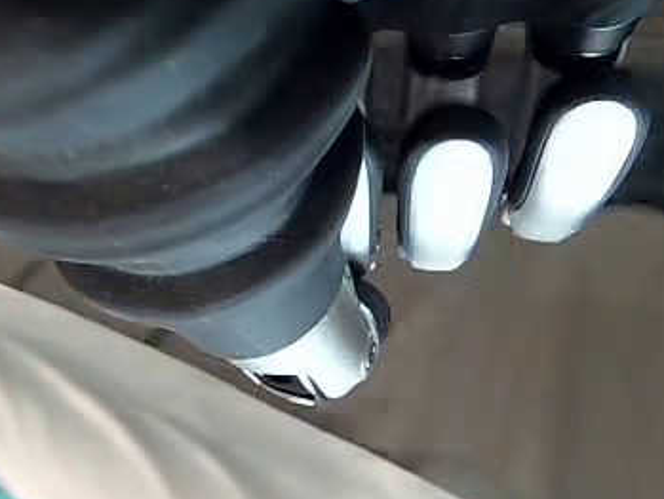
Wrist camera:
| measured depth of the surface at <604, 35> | 8.4 cm. |
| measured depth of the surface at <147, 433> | 35.4 cm. |
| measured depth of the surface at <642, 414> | 32.9 cm. |
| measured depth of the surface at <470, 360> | 37.0 cm. |
